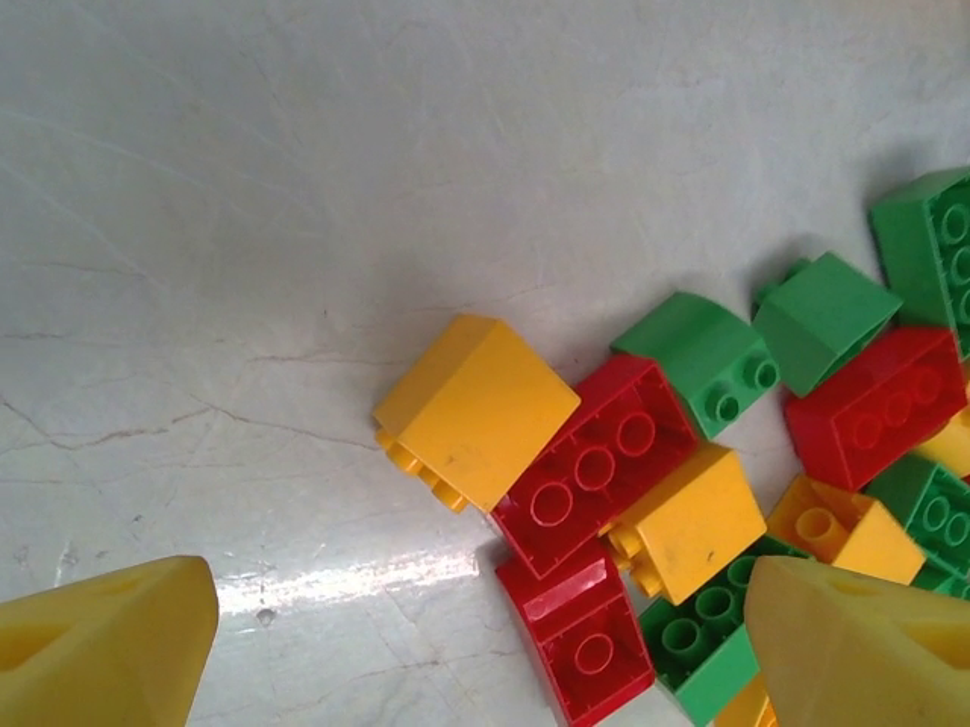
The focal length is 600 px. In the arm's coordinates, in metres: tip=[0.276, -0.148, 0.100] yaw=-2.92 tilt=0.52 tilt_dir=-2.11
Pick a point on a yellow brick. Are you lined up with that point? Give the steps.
Yellow brick: pixel (473, 409)
Where the gripper would land: (371, 466)
Error right in the picture ≈ 0.018 m
Error up in the picture ≈ 0.021 m
Picture right, in the arm's axes = (cos(yaw), sin(yaw)) = (cos(-2.92), sin(-2.92)) = (-0.976, -0.220)
Picture up, in the arm's axes = (-sin(yaw), cos(yaw)) = (0.220, -0.976)
Move = error right × picture right + error up × picture up = 0.018 × (-0.976, -0.220) + 0.021 × (0.220, -0.976) = (-0.013, -0.024) m
New position = tip + move = (0.276, -0.148) + (-0.013, -0.024) = (0.263, -0.172) m
Distance to move = √((-0.013)² + (-0.024)²) = 0.027 m
Lined up (within 0.02 m)? 0.027 ≥ 0.02, so no
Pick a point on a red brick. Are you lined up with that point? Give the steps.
Red brick: pixel (594, 462)
Where the gripper would land: (371, 466)
Error right in the picture ≈ 0.061 m
Error up in the picture ≈ -0.001 m
Picture right, in the arm's axes = (cos(yaw), sin(yaw)) = (cos(-2.92), sin(-2.92)) = (-0.976, -0.220)
Picture up, in the arm's axes = (-sin(yaw), cos(yaw)) = (0.220, -0.976)
Move = error right × picture right + error up × picture up = 0.061 × (-0.976, -0.220) + (-0.001) × (0.220, -0.976) = (-0.060, -0.012) m
New position = tip + move = (0.276, -0.148) + (-0.060, -0.012) = (0.216, -0.160) m
Distance to move = √((-0.060)² + (-0.012)²) = 0.061 m
Lined up (within 0.02 m)? 0.061 ≥ 0.02, so no
